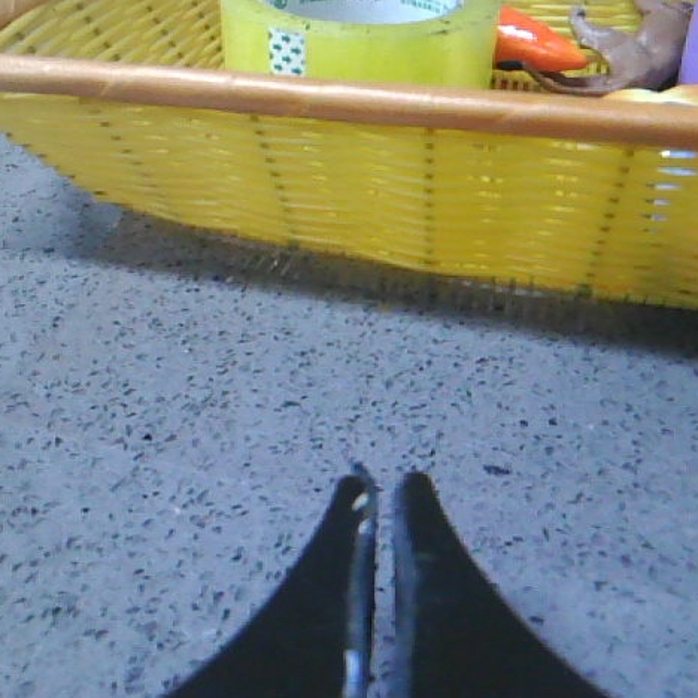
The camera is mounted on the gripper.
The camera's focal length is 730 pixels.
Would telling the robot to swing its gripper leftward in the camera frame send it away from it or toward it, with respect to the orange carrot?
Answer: away from it
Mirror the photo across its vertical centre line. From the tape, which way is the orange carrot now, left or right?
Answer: left
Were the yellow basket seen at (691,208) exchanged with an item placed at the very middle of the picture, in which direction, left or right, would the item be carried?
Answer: right
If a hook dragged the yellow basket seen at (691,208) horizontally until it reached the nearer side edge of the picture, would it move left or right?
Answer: right
